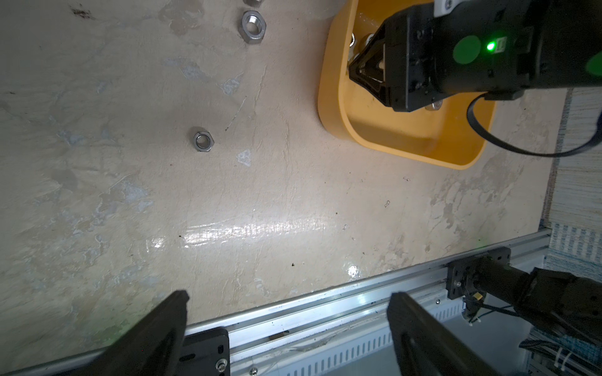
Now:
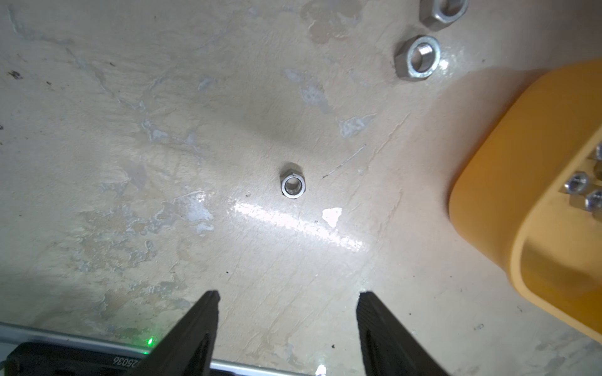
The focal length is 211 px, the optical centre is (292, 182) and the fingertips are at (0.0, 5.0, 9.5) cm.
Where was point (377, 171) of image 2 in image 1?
[263, 113]
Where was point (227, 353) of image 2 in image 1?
[209, 311]
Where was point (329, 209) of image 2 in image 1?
[240, 153]
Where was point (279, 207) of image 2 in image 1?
[201, 165]
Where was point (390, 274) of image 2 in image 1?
[308, 187]
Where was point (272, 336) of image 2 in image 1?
[240, 277]
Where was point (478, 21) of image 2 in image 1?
out of view
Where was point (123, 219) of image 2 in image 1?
[66, 224]
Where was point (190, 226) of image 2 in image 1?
[132, 207]
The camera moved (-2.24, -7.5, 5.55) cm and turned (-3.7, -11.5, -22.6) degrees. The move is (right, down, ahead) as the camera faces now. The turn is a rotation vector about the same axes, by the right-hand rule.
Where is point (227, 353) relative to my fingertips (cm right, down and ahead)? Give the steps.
Match in image 1: (209, 311)
Lens distortion: small
Corrected for the turn = (209, 311) rotated by (3.7, 11.5, 22.6) degrees = (220, 256)
Shift in y = 256 - 353 = -97 px
Pixels from centre = 256 - 182 = 74 px
Depth = (focal length · move down - pixels from centre · move ahead) / shift = (211 · (-7.5) - 74 · 5.55) / (-97) = (-1582.5 - 410.7) / (-97) = -1993.2 / (-97) = 20.5 cm
Right of the camera ≈ -6.2 cm
Down from the camera ≈ 15.6 cm
Offset = (right, down, depth) - fingertips = (-6.2, 15.6, 20.5) - (0.0, 5.0, 9.5) = (-6.2, 10.6, 11.0) cm
Between the fingers? no
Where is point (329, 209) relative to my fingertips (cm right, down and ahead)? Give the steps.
Match in image 1: (240, 153)
Lens distortion: small
Corrected for the turn = (240, 153) rotated by (3.7, 11.5, 22.6) degrees = (299, 131)
Shift in y = 131 - 209 = -78 px
Pixels from centre = 131 - 182 = -51 px
Depth = (focal length · move down - pixels from centre · move ahead) / shift = (211 · (-7.5) - (-51) · 5.55) / (-78) = (-1582.5 - (-283.05)) / (-78) = -1299.45 / (-78) = 16.7 cm
Right of the camera = (x - centre x) · depth / focal length = (329 - 292) · 16.7 / 211 = 2.9 cm
Down from the camera = (y - centre y) · depth / focal length = (209 - 182) · 16.7 / 211 = 2.1 cm
Offset = (right, down, depth) - fingertips = (2.9, 2.1, 16.7) - (0.0, 5.0, 9.5) = (2.9, -2.9, 7.2) cm
Between the fingers? no
